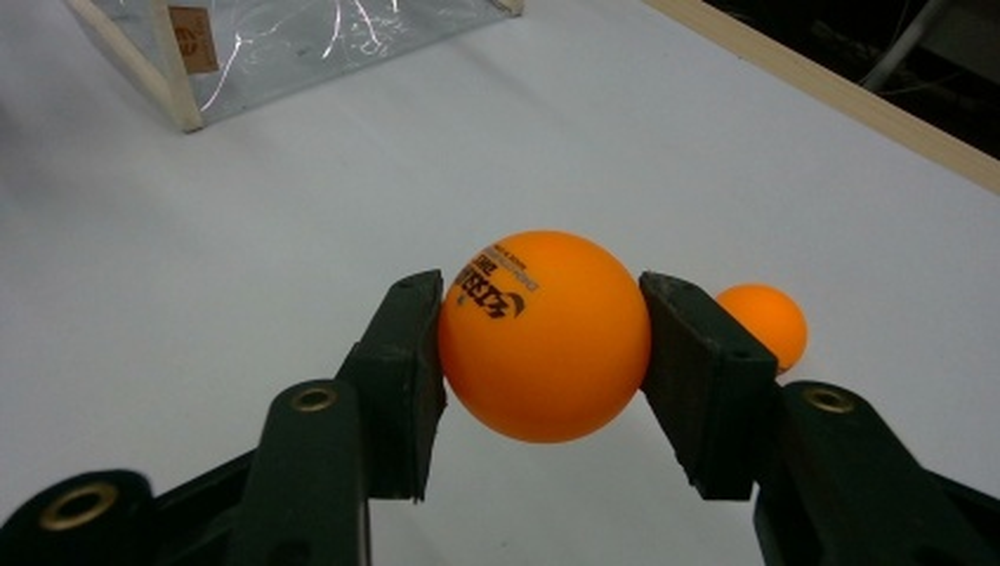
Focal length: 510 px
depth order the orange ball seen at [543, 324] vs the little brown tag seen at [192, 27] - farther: the little brown tag
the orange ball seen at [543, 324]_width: 3 cm
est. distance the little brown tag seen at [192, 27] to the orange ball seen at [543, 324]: 28 cm
